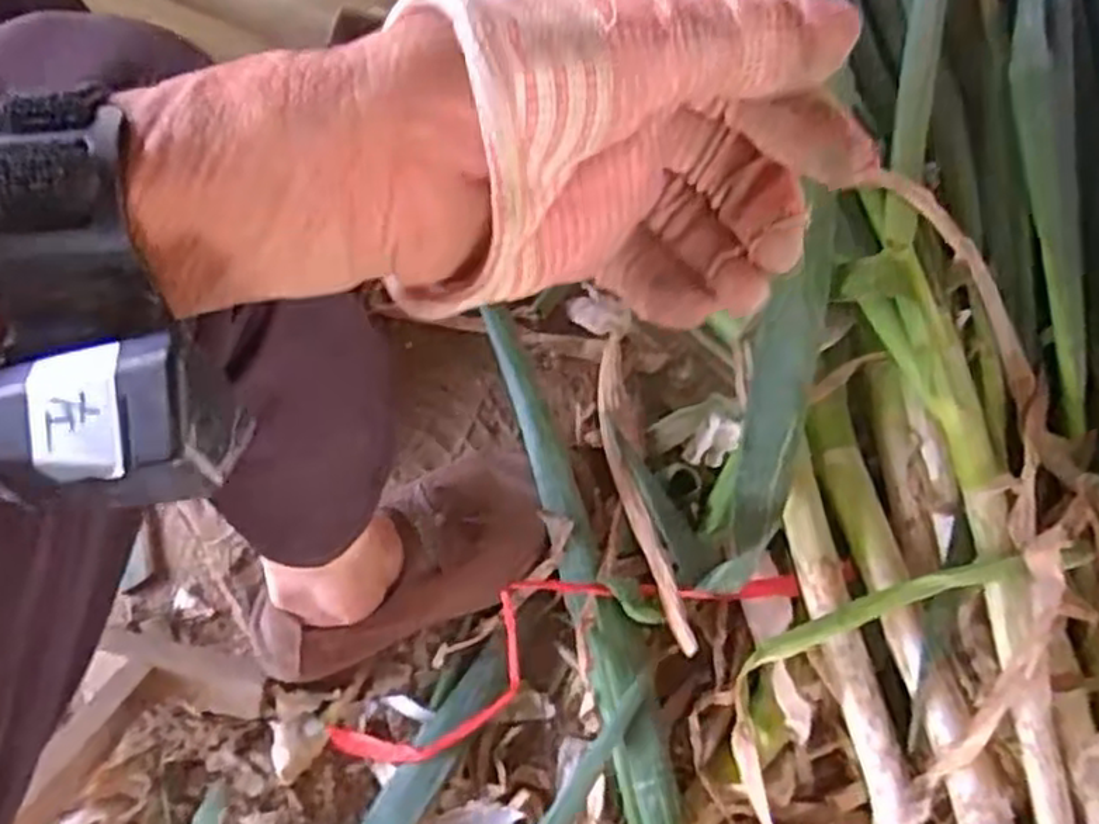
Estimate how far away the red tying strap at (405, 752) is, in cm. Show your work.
Opposite edges: (359, 759), (778, 575)
True span ≈ 30.4 cm
Span in pixels = √((778 - 359)² + (759 - 575)²) = 458 px
Focal length ≈ 920 px
Depth = focal length × true span / span in pixels = 920 × 30.4 / 458 = 61.1 cm
